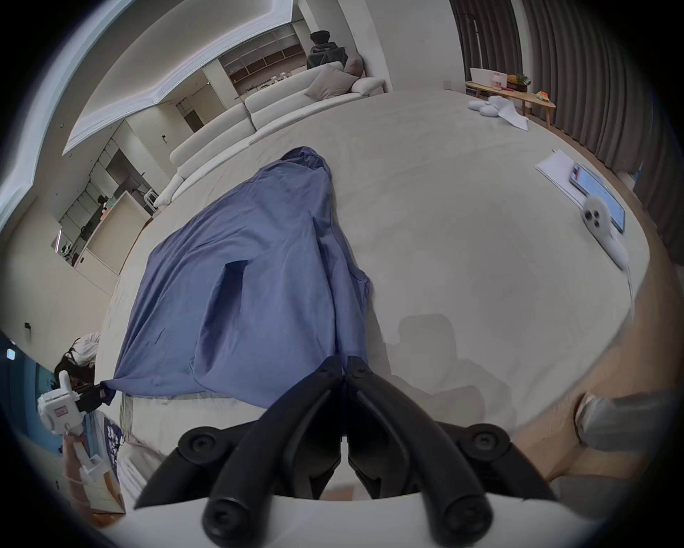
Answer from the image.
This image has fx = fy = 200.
Depth of the spot at (312, 237) from the viewer? Round it. Reply in plain English. Approximately 23 centimetres.
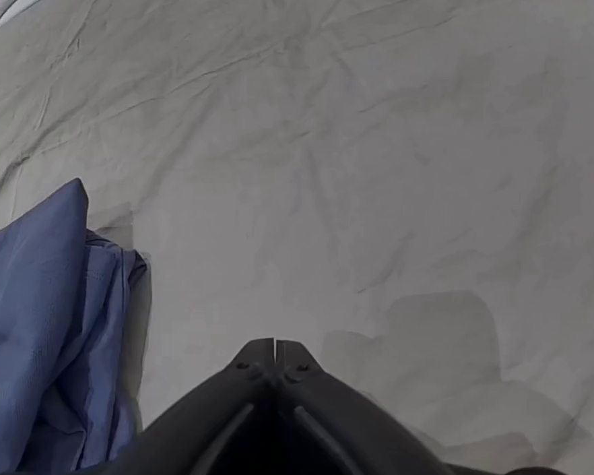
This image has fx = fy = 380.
Depth of the spot at (397, 345) from the viewer? Round it. Reply in plain English. Approximately 18 centimetres.
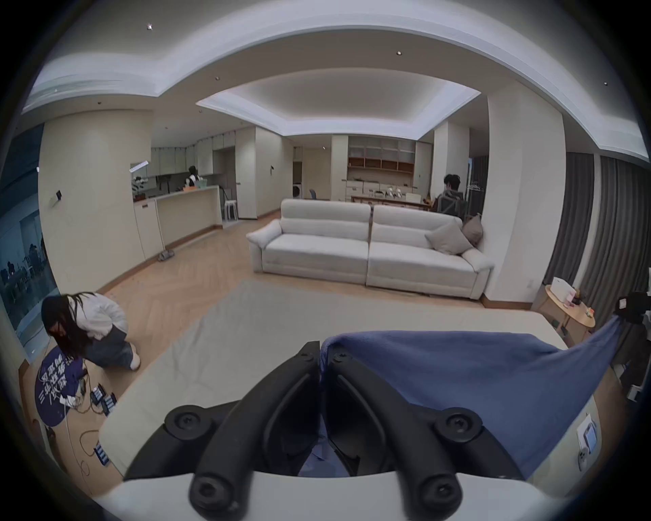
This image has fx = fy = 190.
Depth of the spot at (373, 155) from the viewer? Round it. Reply in plain English. Approximately 489 centimetres.
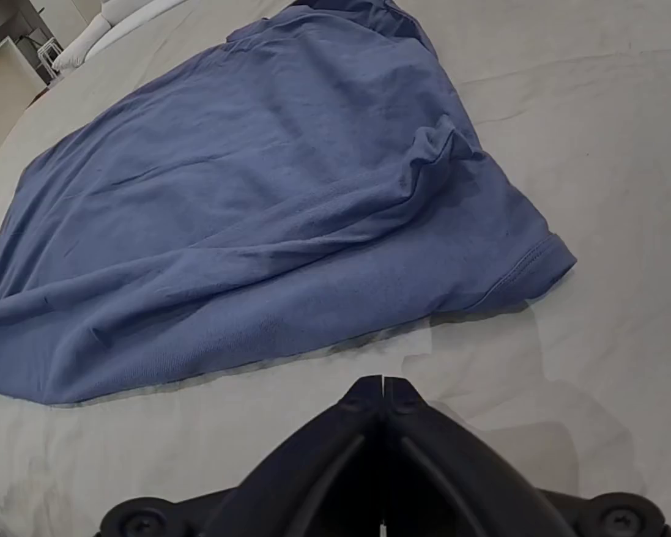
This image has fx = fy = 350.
Depth of the spot at (216, 360) from the viewer? Round it. Reply in plain English. Approximately 19 centimetres.
